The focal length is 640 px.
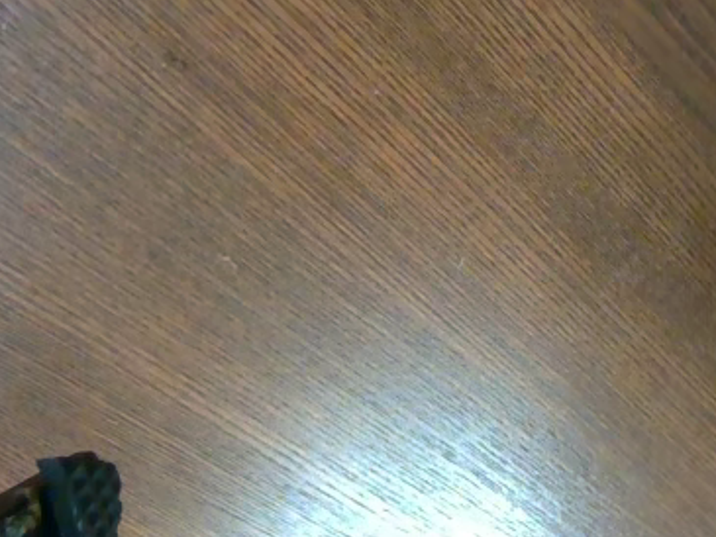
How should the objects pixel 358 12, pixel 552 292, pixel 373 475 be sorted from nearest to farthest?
pixel 358 12 < pixel 552 292 < pixel 373 475

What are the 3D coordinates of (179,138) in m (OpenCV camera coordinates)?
(-0.048, -0.036, 0.180)

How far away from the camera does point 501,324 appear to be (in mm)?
202

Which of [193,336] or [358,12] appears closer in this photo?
[358,12]

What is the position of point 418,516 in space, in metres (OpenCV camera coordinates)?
(0.022, 0.090, 0.230)

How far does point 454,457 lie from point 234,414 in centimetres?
7.6

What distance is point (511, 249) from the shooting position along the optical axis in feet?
0.632

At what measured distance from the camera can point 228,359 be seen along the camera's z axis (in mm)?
206

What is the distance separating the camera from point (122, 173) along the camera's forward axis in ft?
0.601

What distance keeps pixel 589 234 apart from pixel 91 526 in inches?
6.09

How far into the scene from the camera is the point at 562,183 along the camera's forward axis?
0.607 ft

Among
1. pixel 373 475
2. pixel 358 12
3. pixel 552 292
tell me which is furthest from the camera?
pixel 373 475

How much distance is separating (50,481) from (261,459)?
13.9 cm

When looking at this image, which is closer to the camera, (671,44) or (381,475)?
(671,44)

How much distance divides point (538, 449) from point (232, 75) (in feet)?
0.519

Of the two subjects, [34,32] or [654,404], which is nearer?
[34,32]

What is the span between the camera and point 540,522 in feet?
0.764

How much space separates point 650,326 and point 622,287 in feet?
0.061

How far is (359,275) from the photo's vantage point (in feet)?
0.640

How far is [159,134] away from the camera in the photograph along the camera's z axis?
0.589ft

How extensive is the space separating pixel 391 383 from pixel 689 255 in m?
0.105

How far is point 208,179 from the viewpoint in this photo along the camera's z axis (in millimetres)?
184

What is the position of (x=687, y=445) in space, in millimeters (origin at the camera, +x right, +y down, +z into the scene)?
(121, 65, 222)
